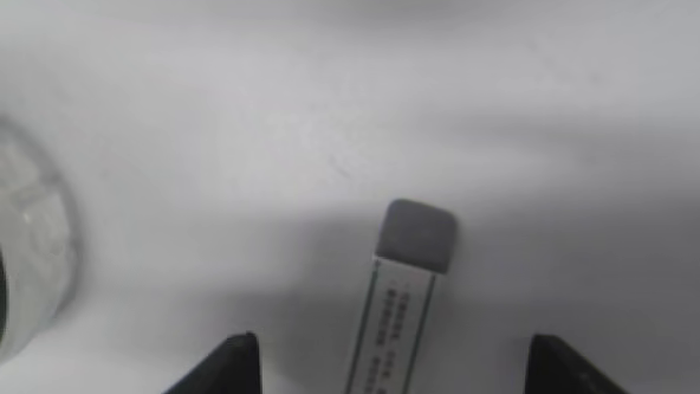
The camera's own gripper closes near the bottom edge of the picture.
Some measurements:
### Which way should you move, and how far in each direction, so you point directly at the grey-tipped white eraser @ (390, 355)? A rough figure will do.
left 0 millimeters, up 6 millimeters

